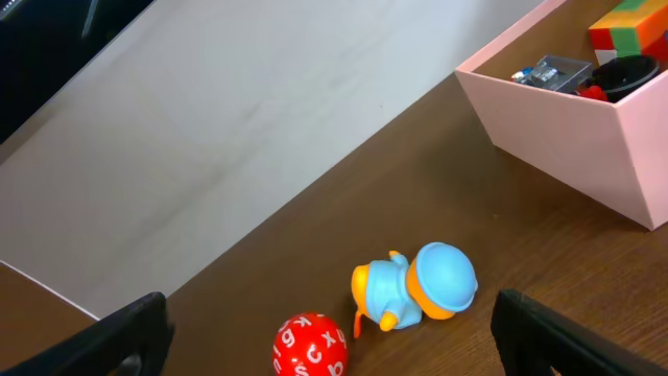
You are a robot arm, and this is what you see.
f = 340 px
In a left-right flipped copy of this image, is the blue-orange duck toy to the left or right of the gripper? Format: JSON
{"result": "left"}
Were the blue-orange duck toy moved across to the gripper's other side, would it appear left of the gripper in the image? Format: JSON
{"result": "yes"}
